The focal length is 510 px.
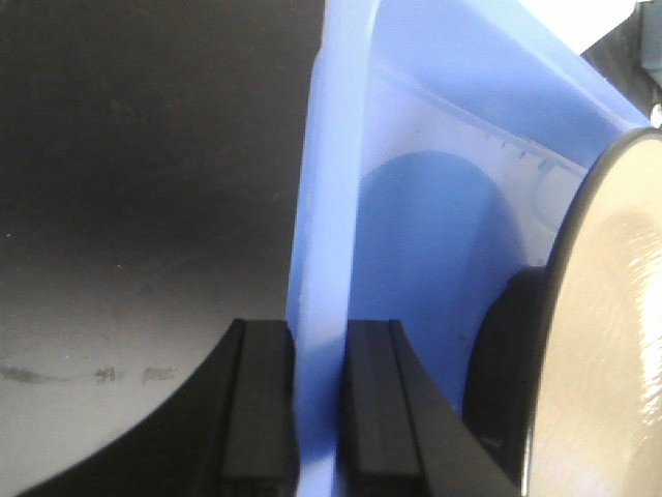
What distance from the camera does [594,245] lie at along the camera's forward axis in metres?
0.188

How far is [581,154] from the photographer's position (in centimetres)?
24.6

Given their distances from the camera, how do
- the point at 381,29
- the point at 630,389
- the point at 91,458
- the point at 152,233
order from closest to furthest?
the point at 91,458
the point at 381,29
the point at 630,389
the point at 152,233

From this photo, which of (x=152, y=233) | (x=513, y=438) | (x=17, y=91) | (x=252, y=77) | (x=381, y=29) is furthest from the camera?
(x=252, y=77)

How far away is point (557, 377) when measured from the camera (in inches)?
6.89

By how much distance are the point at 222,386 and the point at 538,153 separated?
21.7cm

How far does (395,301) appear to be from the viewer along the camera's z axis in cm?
19.6

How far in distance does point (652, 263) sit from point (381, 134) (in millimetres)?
130

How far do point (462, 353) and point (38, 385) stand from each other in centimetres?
22.3

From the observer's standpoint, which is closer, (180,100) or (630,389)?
(630,389)

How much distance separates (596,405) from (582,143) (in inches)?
4.59

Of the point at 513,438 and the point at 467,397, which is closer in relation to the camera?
the point at 513,438

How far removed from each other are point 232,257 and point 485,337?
7.74 inches

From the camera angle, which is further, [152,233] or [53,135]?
[152,233]

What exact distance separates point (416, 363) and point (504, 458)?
2.06 inches

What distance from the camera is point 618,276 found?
0.666 feet

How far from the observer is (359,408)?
77 millimetres

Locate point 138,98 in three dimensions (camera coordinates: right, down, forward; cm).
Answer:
(-11.0, -7.8, 31.3)

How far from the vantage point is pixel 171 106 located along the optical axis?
32.6 centimetres

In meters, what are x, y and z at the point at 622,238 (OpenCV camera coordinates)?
(0.117, 0.004, 0.198)

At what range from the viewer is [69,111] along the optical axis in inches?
11.37

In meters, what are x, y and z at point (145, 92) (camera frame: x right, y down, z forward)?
(-0.106, -0.083, 0.315)

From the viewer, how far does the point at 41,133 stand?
0.281m
